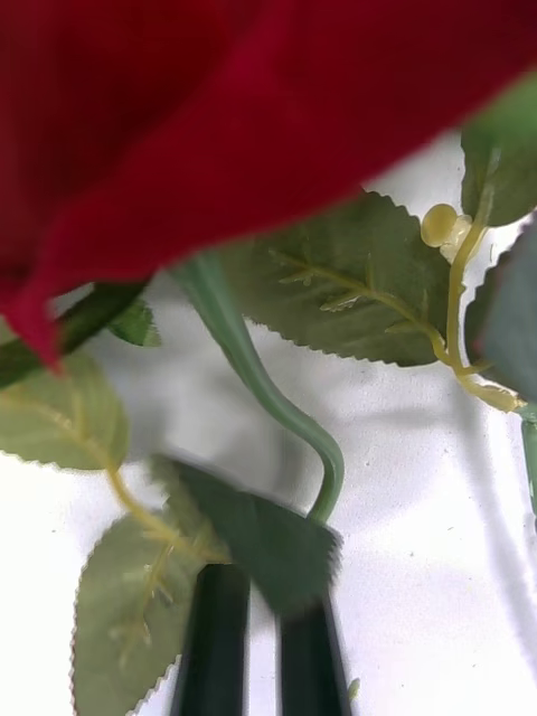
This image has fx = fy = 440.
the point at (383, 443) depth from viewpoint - 10.5 cm.
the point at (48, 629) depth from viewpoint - 10.3 cm.
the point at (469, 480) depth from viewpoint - 11.2 cm.
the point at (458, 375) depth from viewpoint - 10.0 cm.
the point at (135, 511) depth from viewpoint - 9.8 cm.
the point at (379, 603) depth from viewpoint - 12.0 cm.
